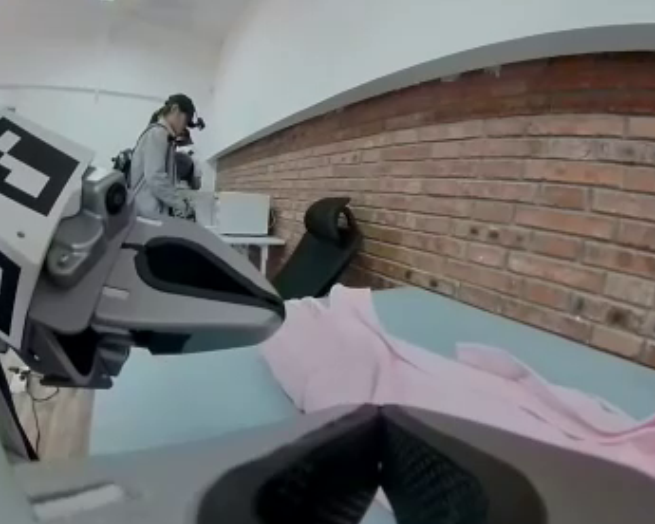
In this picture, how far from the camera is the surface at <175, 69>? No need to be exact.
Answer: Looks like 3161 millimetres.
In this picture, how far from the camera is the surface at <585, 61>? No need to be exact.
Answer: Looks like 420 millimetres.
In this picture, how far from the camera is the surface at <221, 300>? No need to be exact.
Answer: Looks like 165 millimetres.
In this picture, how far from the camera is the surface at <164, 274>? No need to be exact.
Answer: Looks like 182 millimetres.
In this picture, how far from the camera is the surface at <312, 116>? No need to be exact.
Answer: Looks like 1406 millimetres.
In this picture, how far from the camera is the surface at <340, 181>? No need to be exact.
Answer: Looks like 1259 millimetres.
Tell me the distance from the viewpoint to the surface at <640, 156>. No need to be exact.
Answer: I'd estimate 356 millimetres.
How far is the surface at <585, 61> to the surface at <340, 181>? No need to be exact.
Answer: 1000 millimetres or so.
